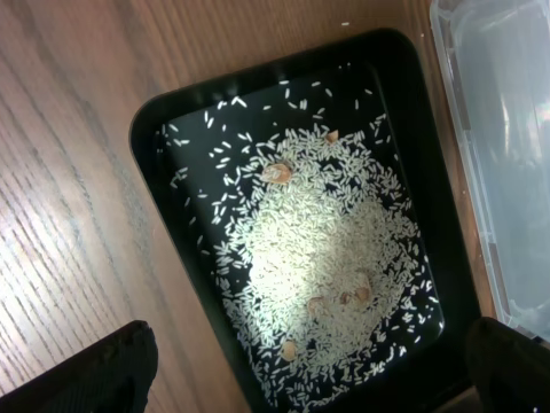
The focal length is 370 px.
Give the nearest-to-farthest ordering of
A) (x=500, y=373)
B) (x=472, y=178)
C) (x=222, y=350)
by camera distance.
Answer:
(x=500, y=373) < (x=222, y=350) < (x=472, y=178)

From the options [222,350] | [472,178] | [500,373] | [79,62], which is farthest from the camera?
[472,178]

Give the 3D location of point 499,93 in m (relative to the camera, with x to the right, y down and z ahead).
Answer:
(0.190, -0.096, 0.298)

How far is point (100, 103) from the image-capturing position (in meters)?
0.238

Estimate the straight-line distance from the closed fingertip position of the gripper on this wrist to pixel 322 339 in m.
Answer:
0.211

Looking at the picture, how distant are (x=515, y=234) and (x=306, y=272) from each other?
205mm

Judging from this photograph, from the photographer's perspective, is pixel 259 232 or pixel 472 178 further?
pixel 472 178

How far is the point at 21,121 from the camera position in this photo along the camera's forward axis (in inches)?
9.03

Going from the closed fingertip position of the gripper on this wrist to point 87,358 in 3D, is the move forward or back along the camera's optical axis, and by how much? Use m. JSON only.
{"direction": "back", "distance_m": 0.021}

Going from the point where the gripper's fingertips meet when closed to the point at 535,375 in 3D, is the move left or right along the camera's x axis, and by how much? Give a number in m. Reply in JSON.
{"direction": "right", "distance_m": 0.040}

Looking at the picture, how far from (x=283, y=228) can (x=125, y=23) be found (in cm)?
16.4

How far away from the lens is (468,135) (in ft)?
0.984

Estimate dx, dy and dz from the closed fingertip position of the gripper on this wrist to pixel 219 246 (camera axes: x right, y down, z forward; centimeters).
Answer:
(-4.6, -0.7, 16.9)

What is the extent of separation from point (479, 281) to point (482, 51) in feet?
0.661

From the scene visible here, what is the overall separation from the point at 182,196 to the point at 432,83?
21.1cm

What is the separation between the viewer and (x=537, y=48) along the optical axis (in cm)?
30.0

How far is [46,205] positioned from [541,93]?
39.4 cm

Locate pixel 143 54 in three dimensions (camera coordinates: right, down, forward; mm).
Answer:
(-81, -94, 239)

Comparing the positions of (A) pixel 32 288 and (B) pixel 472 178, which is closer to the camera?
(A) pixel 32 288

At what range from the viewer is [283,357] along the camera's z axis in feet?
0.940

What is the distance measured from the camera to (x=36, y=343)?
247 millimetres

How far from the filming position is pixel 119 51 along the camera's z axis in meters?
0.236

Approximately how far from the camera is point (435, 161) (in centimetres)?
26.2

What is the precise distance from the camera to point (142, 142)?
22.2 cm

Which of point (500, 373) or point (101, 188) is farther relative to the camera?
point (101, 188)

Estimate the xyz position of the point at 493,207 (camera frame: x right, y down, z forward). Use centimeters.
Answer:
(19.6, 0.1, 31.6)

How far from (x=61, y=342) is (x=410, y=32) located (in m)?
0.330
